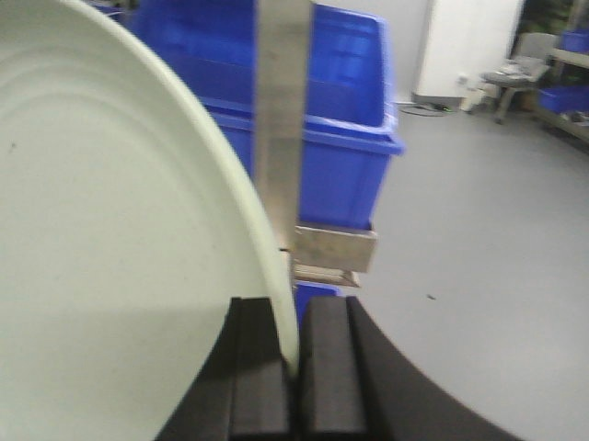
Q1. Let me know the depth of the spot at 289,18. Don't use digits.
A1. Forty-five centimetres.

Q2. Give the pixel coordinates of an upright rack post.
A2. 281,110

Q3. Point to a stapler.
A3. Not found.

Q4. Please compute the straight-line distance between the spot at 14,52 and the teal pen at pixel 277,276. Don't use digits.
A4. No teal pen in view.

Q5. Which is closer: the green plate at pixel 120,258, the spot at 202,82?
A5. The green plate at pixel 120,258.

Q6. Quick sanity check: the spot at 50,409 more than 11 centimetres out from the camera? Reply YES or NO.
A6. YES.

